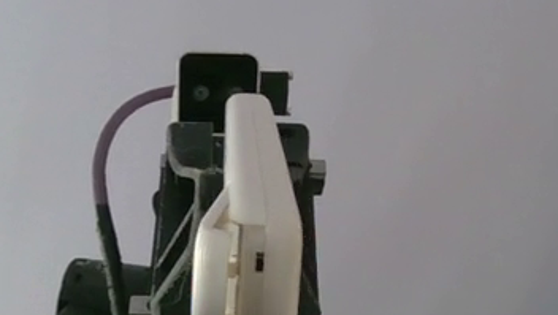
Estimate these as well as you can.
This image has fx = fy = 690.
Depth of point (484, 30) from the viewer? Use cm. Approx. 70.3 cm.
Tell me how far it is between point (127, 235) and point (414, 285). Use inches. Approx. 12.1 in.
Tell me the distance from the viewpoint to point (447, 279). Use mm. Approx. 721 mm.
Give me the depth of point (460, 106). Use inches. Approx. 27.9 in.
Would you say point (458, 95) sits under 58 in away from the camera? Yes.
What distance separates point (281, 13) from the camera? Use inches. Approx. 27.5 in.
